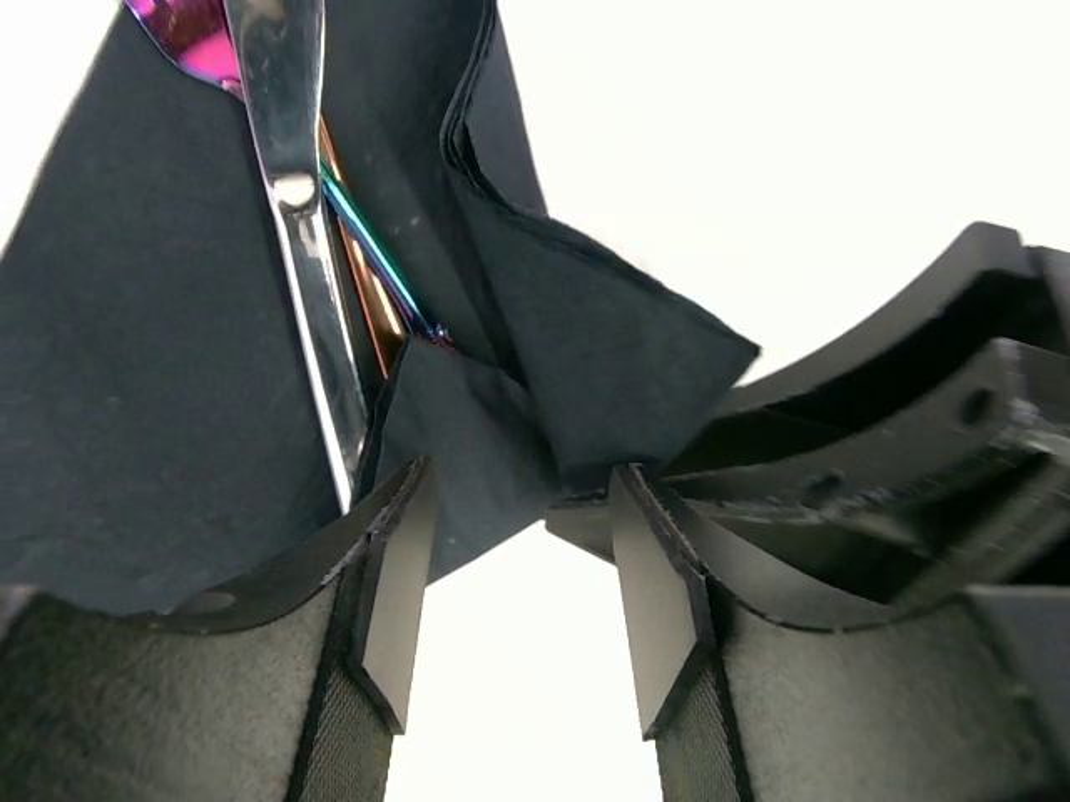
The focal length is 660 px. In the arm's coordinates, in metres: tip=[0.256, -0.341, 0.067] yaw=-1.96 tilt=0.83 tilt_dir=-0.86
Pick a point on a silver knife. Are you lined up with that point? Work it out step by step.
Silver knife: at (276, 34)
Going straight down, the gripper lands at: (456, 447)
Error right in the image ≈ -0.042 m
Error up in the image ≈ 0.103 m
Image right, in the arm's axes = (cos(yaw), sin(yaw)) = (cos(-1.96), sin(-1.96)) = (-0.379, -0.925)
Image up, in the arm's axes = (-sin(yaw), cos(yaw)) = (0.925, -0.379)
Move = error right · image right + error up · image up = -0.042 · (-0.379, -0.925) + 0.103 · (0.925, -0.379) = (0.111, 0.000) m
Goal = tip + move = (0.256, -0.341) + (0.111, 0.000) = (0.367, -0.341) m
Distance to move = √(0.111² + 0.000²) = 0.111 m
Lined up (within 0.02 m)? 0.111 ≥ 0.02, so no
